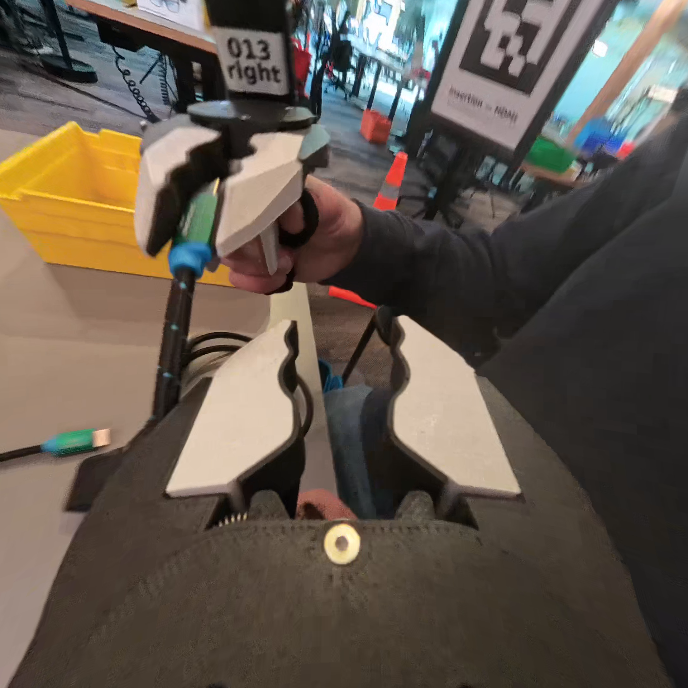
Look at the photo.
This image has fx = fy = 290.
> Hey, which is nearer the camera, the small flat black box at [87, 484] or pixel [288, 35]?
It looks like pixel [288, 35] is nearer.
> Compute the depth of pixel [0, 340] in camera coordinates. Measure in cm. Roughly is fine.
Roughly 29 centimetres from the viewpoint.
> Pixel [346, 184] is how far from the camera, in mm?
Roughly 2739 millimetres from the viewpoint.
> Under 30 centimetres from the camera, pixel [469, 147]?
Nope
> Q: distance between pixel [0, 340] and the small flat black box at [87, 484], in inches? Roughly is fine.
Around 8 inches, point to point.
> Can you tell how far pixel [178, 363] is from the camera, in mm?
Estimated at 90 millimetres.
